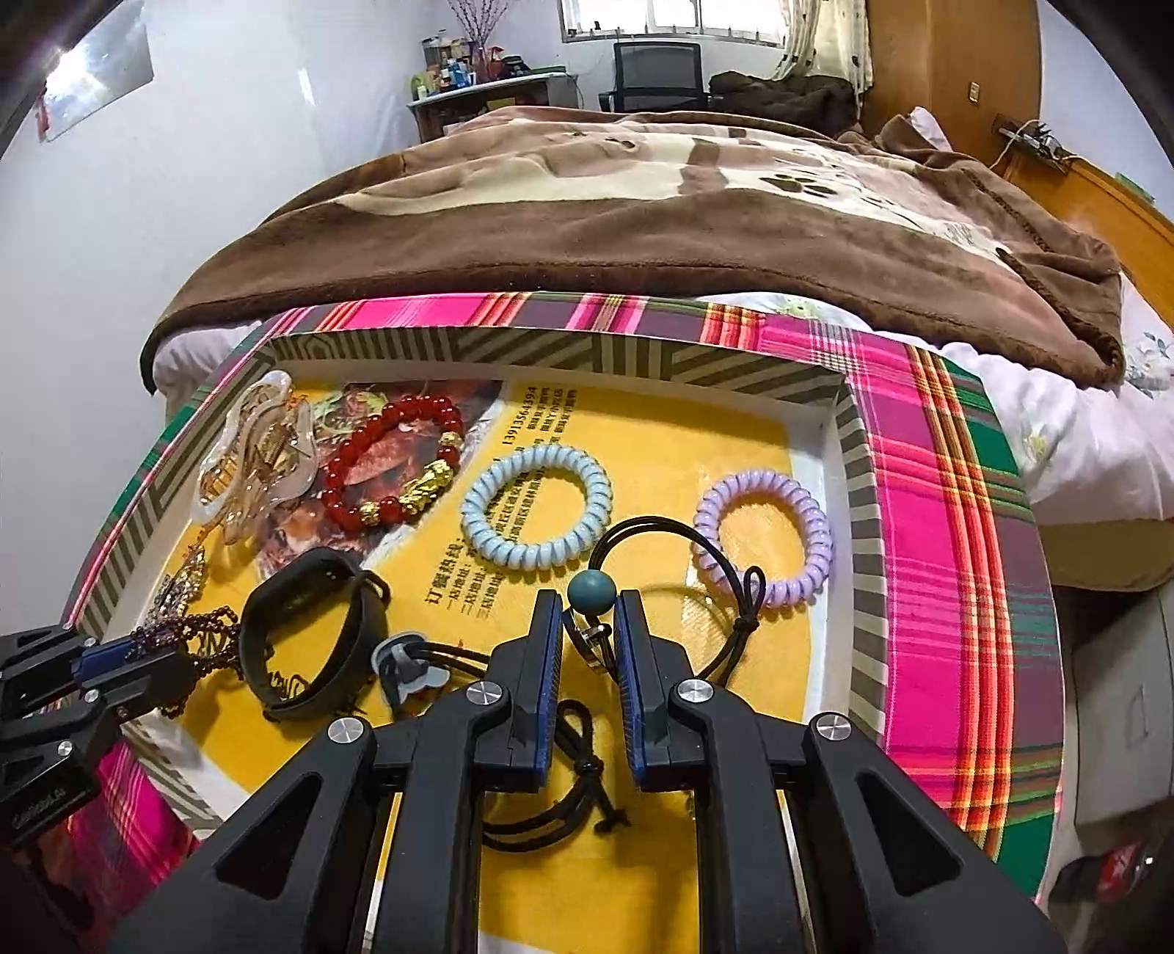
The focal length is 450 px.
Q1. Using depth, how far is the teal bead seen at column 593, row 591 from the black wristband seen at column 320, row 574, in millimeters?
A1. Estimated: 100 millimeters.

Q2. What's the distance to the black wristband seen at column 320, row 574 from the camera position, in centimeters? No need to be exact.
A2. Depth: 14 centimeters.

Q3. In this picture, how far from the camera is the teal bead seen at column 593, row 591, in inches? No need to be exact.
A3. Roughly 5 inches.

